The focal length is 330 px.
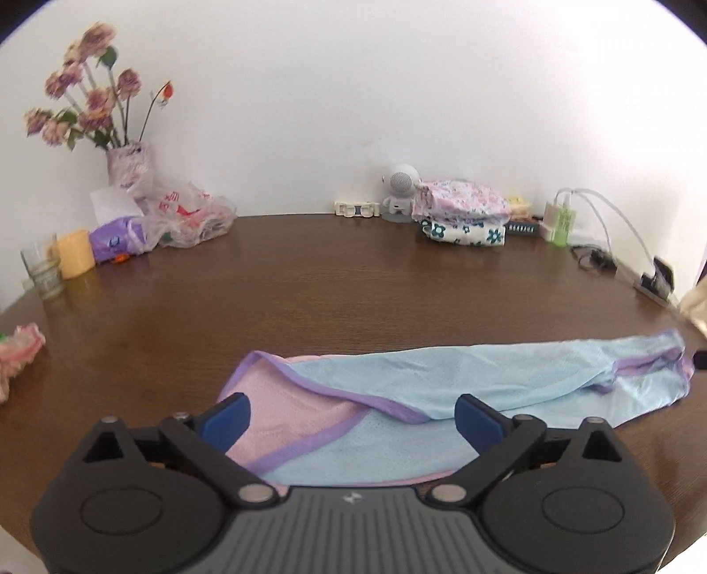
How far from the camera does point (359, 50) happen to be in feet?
1.824

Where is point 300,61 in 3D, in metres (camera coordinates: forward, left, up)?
(0.571, 0.121, 0.588)

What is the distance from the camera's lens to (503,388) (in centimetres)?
26.0

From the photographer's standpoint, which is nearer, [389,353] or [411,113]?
[389,353]

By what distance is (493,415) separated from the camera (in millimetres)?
109

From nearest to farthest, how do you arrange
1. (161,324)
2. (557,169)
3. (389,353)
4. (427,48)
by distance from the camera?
1. (389,353)
2. (161,324)
3. (427,48)
4. (557,169)

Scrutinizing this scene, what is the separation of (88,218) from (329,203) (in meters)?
0.729

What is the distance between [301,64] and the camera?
22.68 inches

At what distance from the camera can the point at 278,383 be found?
27.5cm

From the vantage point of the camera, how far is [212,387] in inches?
10.74

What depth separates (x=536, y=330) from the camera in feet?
1.168

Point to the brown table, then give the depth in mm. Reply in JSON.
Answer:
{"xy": [309, 287], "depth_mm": 431}

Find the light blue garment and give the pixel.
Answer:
[464, 389]

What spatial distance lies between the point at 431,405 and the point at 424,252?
35.9cm

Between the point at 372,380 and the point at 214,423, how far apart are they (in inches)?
7.55

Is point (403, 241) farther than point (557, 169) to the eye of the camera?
No

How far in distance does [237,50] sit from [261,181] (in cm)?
35.4

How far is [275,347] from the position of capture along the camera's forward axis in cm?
32.4

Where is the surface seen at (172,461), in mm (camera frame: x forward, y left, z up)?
(76, 51, -40)
